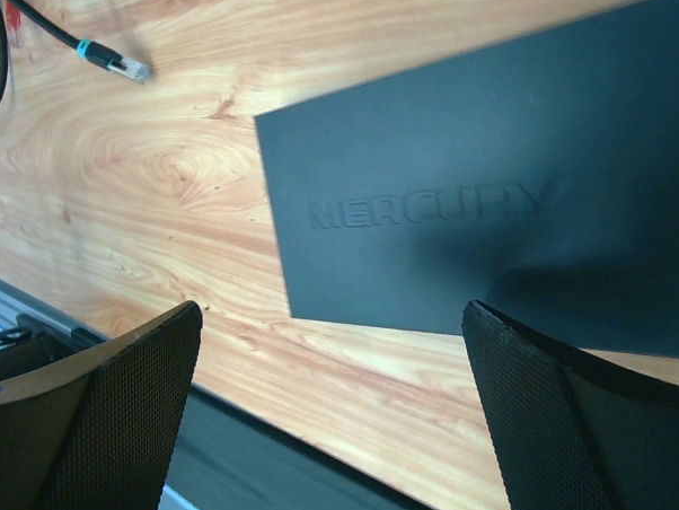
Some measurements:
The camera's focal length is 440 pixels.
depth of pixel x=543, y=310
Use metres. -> about 0.143 m
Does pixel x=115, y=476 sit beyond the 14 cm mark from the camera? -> no
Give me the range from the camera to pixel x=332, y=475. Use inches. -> about 10.5 in
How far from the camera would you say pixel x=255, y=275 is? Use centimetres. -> about 26.8 cm
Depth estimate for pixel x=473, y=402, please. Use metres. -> about 0.198 m
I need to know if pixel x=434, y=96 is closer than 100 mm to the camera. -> no
